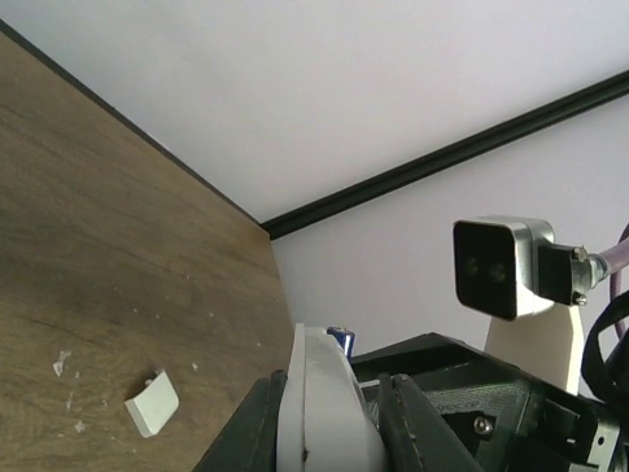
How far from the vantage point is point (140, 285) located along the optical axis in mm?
490

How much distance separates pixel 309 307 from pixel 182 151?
1.167ft

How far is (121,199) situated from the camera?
51.5cm

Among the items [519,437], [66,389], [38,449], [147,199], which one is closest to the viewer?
[519,437]

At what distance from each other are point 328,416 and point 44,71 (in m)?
0.507

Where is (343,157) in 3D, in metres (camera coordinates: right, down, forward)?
(0.048, -0.130, 0.841)

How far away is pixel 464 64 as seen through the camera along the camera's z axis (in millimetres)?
710

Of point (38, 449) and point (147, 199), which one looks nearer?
point (38, 449)

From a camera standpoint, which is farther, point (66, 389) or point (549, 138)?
point (549, 138)

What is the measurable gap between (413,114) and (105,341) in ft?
1.853

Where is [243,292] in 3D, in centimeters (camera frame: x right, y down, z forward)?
(-9.9, 7.8, 71.2)

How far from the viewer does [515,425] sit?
192 mm

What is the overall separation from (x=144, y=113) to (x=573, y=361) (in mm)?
570

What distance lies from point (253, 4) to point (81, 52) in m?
0.187

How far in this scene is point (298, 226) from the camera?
37.56 inches

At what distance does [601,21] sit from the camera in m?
0.704

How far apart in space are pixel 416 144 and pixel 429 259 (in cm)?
19.9

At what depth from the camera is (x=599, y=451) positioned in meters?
0.180

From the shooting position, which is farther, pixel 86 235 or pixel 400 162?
pixel 400 162

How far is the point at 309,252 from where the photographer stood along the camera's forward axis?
37.11 inches

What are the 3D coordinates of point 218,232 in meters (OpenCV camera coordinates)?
(-0.134, -0.005, 0.715)

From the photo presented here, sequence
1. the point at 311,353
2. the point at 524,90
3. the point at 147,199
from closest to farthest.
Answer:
the point at 311,353, the point at 147,199, the point at 524,90

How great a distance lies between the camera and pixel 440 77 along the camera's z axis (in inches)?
28.46
